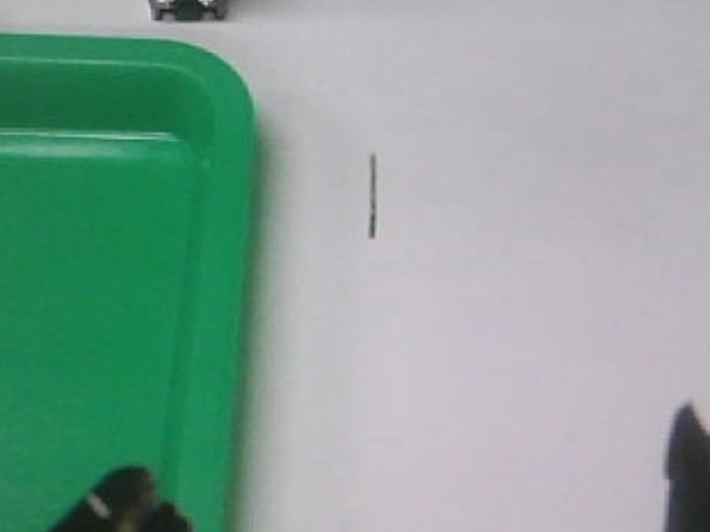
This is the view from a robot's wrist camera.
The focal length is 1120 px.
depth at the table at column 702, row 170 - 0.429 m
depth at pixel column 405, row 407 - 0.374 m
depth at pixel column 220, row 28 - 0.460 m
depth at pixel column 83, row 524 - 0.099 m
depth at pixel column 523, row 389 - 0.379 m
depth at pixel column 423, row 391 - 0.377 m
